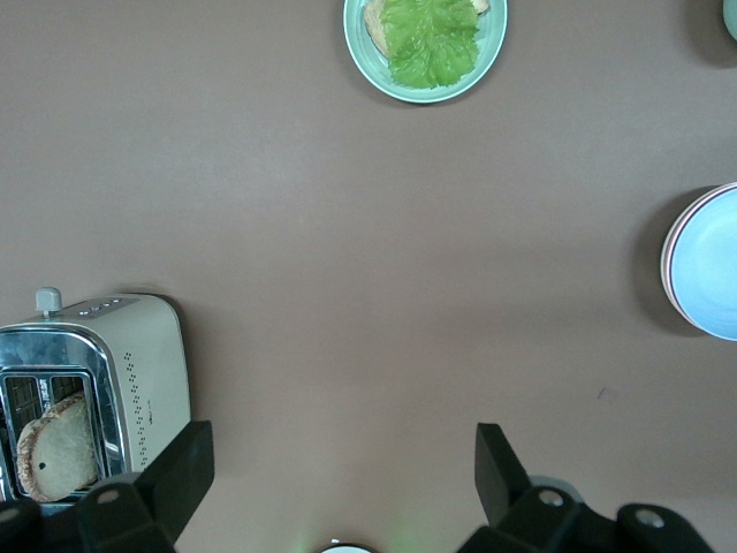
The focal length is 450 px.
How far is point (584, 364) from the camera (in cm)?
63.9
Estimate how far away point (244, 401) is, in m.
0.670
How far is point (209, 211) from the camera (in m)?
0.620
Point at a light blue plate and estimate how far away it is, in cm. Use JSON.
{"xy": [705, 250], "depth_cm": 57.4}
